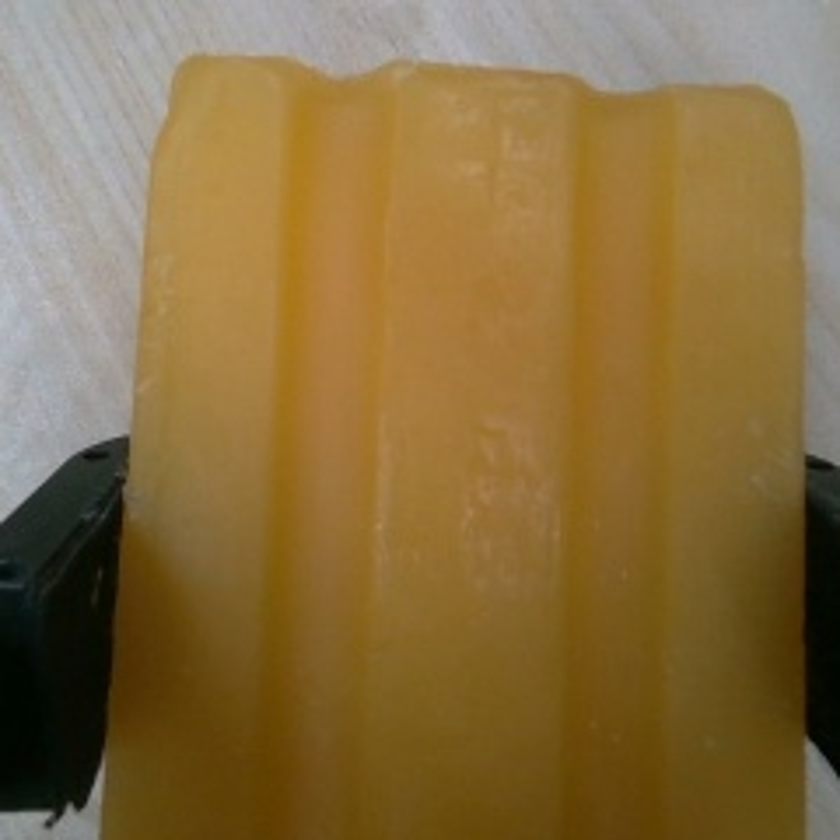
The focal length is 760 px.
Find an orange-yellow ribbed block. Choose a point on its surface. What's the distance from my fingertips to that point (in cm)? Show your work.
Where the fingertips would meet: pixel (426, 463), depth ≈ 11.2 cm
Orange-yellow ribbed block: pixel (467, 474), depth ≈ 7.4 cm
Ahead = object depth − fingertip depth = 7.4 − 11.2 = -3.8 cm
Right of the fingertips ≈ 0.1 cm
Down from the fingertips ≈ -0.1 cm
Straight-line distance = √(ahead² + right² + down²) = √((-3.8)² + 0.1² + (-0.1)²) = 3.8 cm
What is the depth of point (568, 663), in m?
0.073
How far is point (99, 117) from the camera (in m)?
0.112
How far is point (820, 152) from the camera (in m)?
0.116
